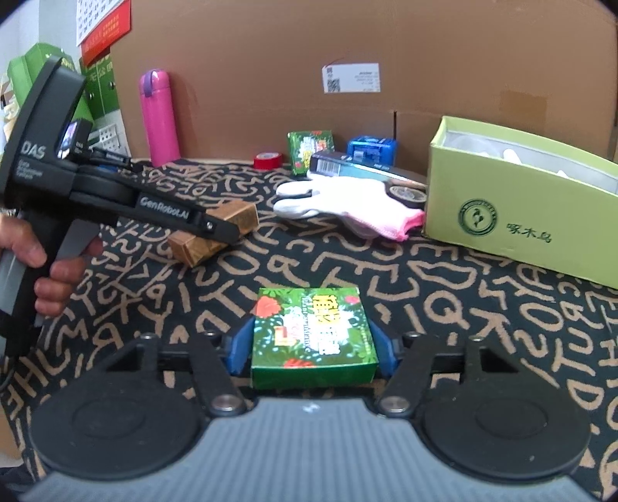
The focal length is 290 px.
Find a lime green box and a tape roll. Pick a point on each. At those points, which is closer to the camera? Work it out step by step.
Lime green box: at (545, 211), depth ≈ 17.0 cm
Tape roll: at (267, 161), depth ≈ 42.2 cm
Comparison: 17.0 < 42.2
Closer: lime green box
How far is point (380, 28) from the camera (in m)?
0.272
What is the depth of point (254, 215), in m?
0.258
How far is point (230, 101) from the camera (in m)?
0.425
